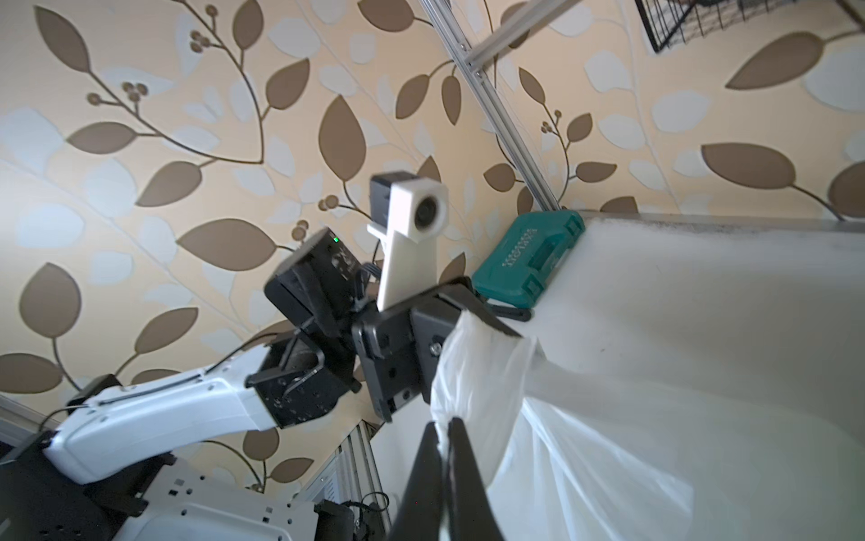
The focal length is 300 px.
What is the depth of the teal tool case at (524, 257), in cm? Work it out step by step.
Physical size ≈ 24.4 cm
Edges: (497, 299), (556, 211)
Size in the image = √((556 − 497)² + (299 − 211)²) = 106 px
Depth = focal length × physical size / size in the image = 300 × 24.4 / 106 = 69.1 cm
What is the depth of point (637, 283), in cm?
51.1
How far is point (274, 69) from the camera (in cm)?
56.5
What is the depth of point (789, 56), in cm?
32.6
